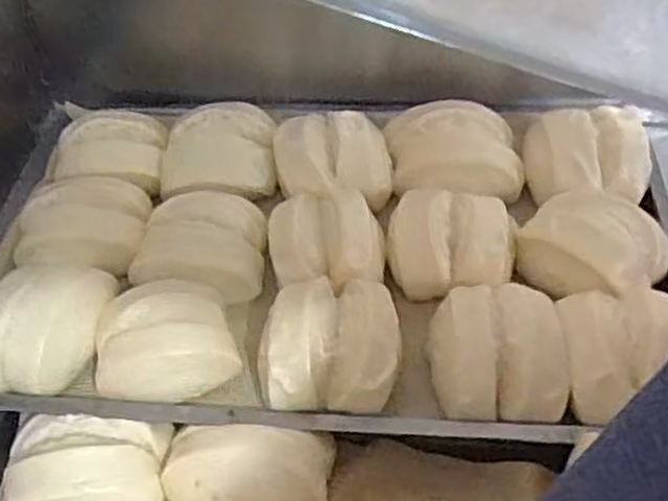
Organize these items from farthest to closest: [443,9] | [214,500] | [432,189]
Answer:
[443,9] > [432,189] > [214,500]

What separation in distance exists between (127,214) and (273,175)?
0.147m

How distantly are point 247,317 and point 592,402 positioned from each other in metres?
0.287

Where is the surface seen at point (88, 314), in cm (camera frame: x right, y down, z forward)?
(-19.3, 5.0, 62.5)

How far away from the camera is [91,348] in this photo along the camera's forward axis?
2.050 feet

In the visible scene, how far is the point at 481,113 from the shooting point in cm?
75.4

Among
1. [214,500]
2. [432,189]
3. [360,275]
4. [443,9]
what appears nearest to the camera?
[214,500]

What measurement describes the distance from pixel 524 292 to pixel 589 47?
0.331 meters

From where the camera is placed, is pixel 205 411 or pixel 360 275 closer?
pixel 205 411

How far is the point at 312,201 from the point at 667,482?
1.354ft

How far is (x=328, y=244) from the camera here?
66.3cm

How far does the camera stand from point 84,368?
24.62 inches

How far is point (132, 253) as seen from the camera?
68.2 centimetres

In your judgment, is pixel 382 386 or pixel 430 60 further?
pixel 430 60

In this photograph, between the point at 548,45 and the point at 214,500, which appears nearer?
the point at 214,500

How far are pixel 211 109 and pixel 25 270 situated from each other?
0.246m

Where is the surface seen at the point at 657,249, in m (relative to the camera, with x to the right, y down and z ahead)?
(0.265, 0.000, 0.655)

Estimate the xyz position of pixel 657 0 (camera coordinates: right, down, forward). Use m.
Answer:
(0.313, -0.242, 0.773)

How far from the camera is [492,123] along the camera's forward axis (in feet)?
2.454

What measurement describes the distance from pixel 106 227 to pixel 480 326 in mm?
326

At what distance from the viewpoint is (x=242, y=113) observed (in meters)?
0.785

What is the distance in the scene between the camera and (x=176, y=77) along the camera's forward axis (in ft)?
2.841

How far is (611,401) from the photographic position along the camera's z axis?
54.2 centimetres
